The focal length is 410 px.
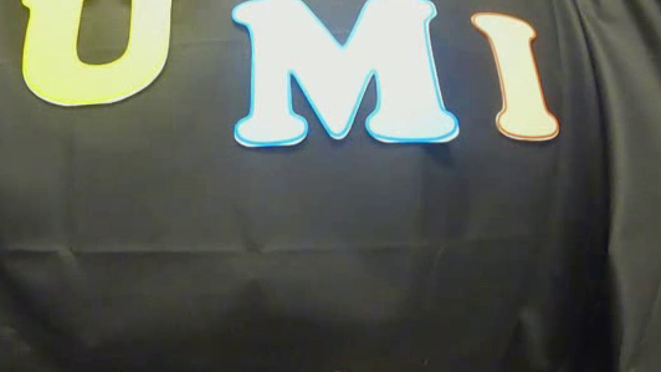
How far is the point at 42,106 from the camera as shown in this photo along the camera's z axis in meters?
0.570

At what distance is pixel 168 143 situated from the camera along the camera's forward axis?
0.610m

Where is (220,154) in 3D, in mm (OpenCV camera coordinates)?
(-170, -58, 618)

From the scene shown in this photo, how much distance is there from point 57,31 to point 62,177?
1.061 feet

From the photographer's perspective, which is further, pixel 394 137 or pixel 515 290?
pixel 515 290

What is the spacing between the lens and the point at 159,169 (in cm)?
60.4

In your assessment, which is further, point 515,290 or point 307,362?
point 515,290

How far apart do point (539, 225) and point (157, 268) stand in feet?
2.320

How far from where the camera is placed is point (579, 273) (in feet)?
2.299

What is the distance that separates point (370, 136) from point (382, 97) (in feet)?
0.246

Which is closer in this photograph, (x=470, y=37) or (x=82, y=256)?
(x=82, y=256)

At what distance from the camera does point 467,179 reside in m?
0.669

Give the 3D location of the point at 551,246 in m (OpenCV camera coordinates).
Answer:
(0.461, 0.125, 0.742)

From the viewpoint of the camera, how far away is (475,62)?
0.692 meters

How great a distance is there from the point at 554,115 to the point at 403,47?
359 mm

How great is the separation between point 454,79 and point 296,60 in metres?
0.276

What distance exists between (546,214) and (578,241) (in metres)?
0.100

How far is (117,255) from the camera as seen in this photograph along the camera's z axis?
0.581 meters

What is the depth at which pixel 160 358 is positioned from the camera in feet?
1.907

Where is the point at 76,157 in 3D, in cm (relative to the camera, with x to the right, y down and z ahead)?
(-41.6, -6.5, 58.0)

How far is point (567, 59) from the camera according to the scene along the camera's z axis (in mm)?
752
